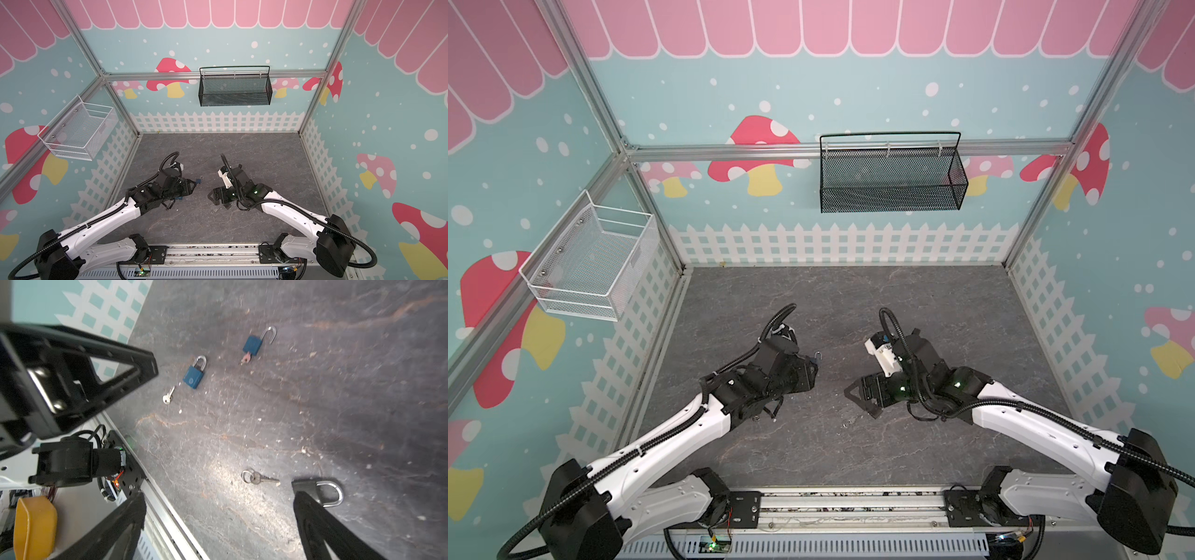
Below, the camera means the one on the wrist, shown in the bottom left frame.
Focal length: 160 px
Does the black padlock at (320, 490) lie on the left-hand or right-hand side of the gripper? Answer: right
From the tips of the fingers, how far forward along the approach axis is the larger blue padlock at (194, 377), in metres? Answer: approx. 0.250 metres
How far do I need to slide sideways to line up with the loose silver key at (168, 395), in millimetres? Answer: left by 114 millimetres
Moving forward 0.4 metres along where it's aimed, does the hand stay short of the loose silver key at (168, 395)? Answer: no
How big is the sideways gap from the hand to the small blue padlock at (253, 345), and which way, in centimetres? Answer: right by 5.9 centimetres
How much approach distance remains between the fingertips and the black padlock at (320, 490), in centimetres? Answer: approx. 6.7 centimetres
